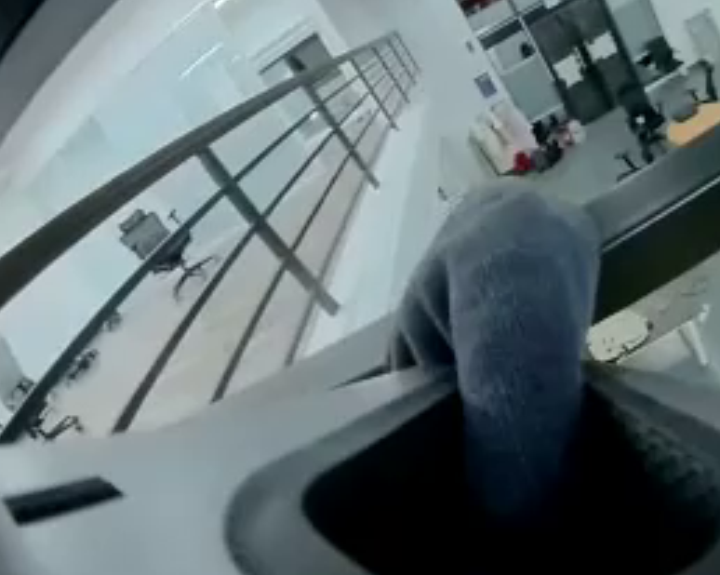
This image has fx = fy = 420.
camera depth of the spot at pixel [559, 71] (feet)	21.8
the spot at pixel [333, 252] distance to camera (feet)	7.7
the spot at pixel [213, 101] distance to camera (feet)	16.3
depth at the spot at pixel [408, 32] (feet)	22.1
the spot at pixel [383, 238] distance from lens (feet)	7.4
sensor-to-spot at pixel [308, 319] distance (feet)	5.9
